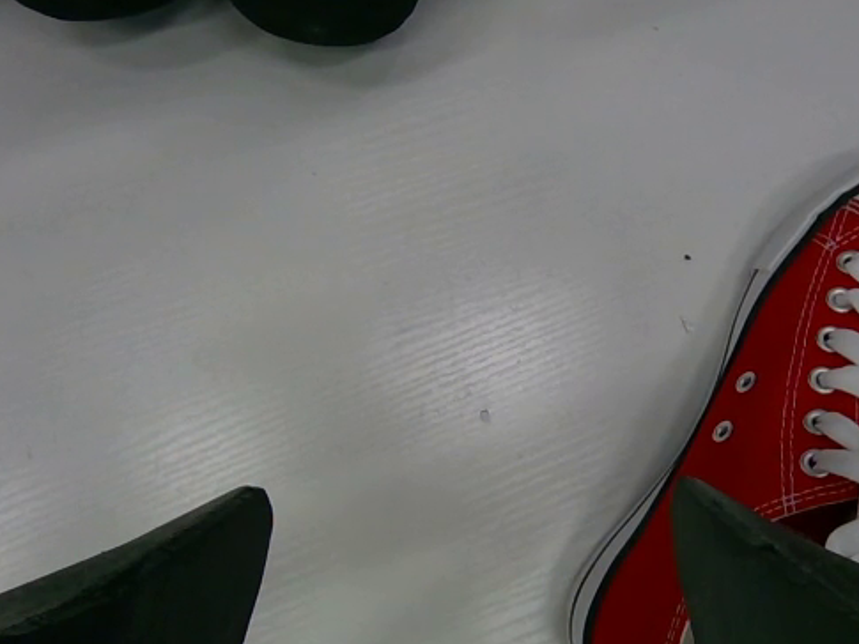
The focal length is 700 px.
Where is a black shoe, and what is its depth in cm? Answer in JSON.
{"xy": [305, 11], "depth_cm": 22.5}
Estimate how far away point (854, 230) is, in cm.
25.4
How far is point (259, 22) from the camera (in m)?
0.238
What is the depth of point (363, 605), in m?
0.264
